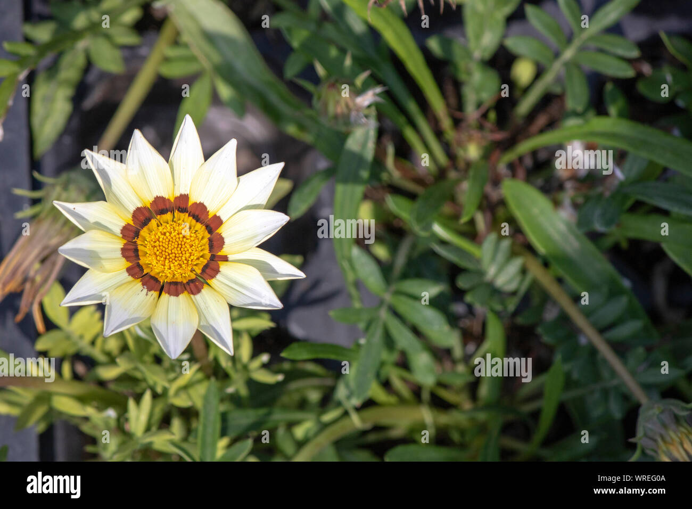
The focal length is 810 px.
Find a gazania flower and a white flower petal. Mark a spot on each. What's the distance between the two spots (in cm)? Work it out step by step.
Gazania flower: at (176, 241), depth ~ 24.5 cm
White flower petal: at (186, 156), depth ~ 23.5 cm
Difference in the image plane ~ 2.5 cm
Depth difference = 24.5 - 23.5 = 1.0 cm
Total distance = sqrt(difference in the image plane**2 + depth difference**2) = sqrt(2.5**2 + 1.0**2) = 2.7 cm
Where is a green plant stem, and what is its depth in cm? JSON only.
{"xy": [379, 420], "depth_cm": 33.5}
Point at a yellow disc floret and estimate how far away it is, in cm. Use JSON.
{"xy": [173, 249], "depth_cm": 24.4}
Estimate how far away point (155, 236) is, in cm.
24.4
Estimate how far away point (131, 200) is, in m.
0.24
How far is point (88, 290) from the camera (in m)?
0.23
